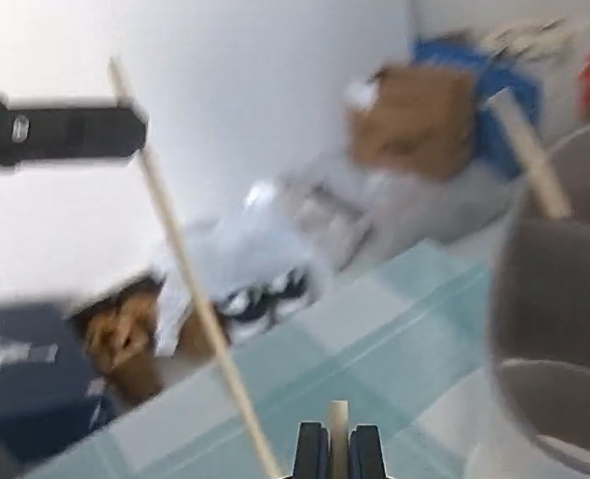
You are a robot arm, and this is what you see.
Depth reading at point <88, 303>? No need to be exact. Reply in plain English. It's 1047 mm away.
how far between point <53, 135> and point <536, 304>
No need to be exact. Reply in plain English. I'd say 179 mm.
Which is closer to the camera if you compare point <136, 206> and point <87, 460>? Reply in plain English. Point <87, 460>.
From this vantage point, how far off is point <536, 304>? No need to be exact. Reply in plain English. Maybe 188 mm.
Quick one: point <53, 135> nearer the lens than point <271, 37>? Yes.
Is point <2, 139> more than 61 mm from where the picture was taken? Yes.
how far away is point <136, 206> from point <2, 139>
No need to be exact. Reply in plain English. The distance is about 979 mm.
